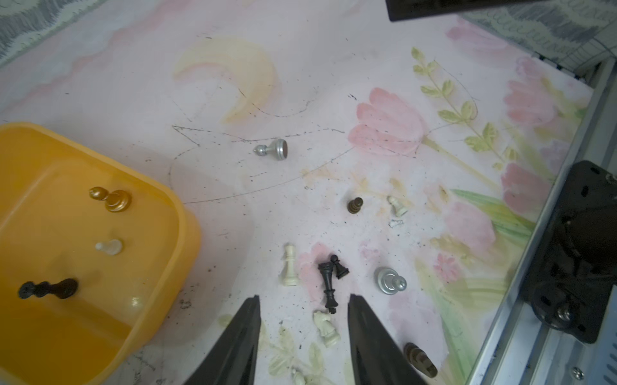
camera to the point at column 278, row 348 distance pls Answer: 221 millimeters.
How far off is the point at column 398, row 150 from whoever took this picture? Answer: 290 millimeters.
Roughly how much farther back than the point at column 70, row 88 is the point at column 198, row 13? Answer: 49 millimeters.
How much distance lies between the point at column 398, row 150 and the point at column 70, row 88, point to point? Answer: 471 millimeters.
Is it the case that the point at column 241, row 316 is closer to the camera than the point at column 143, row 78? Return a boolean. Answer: True
